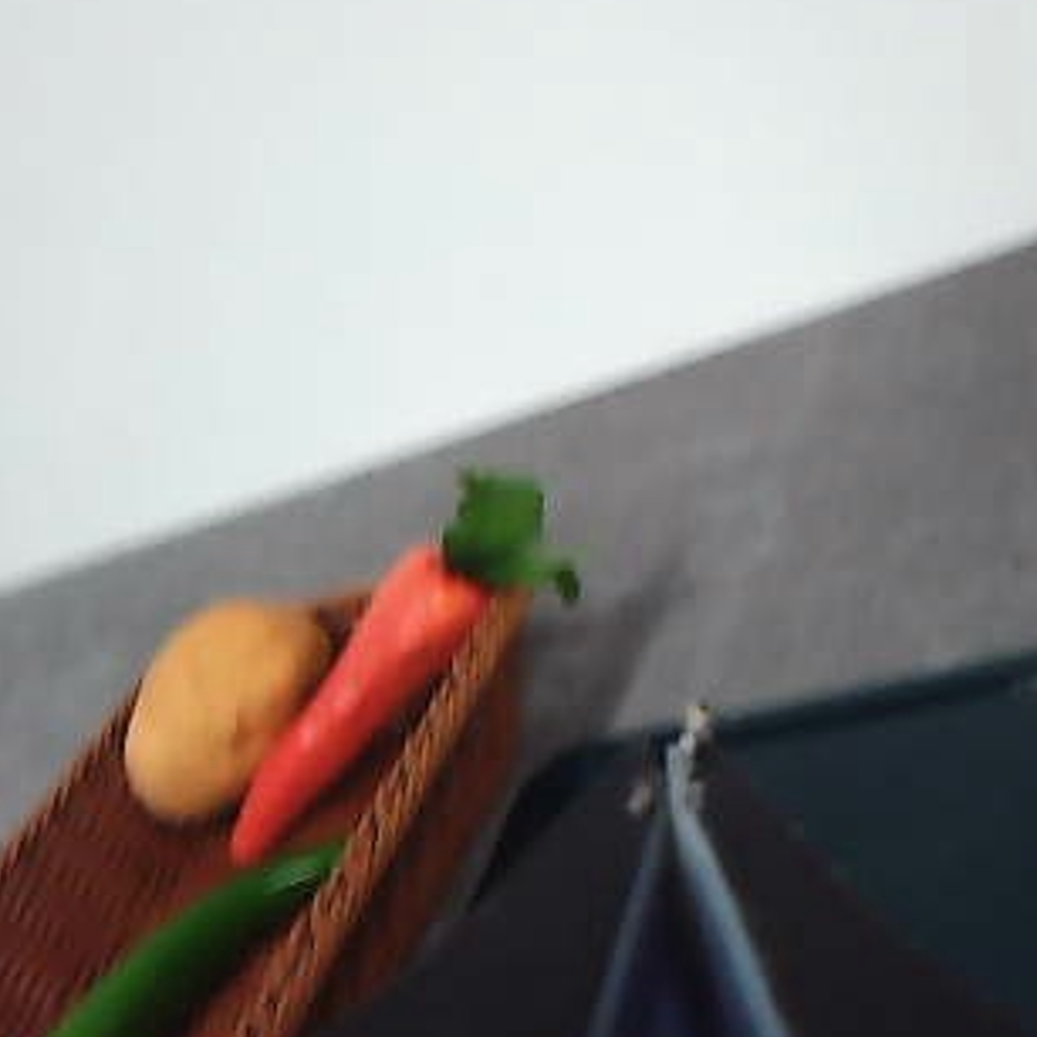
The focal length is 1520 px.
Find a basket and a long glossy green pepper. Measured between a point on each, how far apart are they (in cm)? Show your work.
Basket: at (89, 876), depth ≈ 56.1 cm
Long glossy green pepper: at (143, 1004), depth ≈ 48.0 cm
Gap in the image plane ≈ 5.2 cm
Depth gap = 56.1 - 48.0 = 8.1 cm
Distance = √(gap in the image plane² + depth gap²) = √(5.2² + 8.1²) = 9.6 cm
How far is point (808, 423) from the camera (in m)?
0.699
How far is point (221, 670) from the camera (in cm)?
56.2
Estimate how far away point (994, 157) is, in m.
0.743
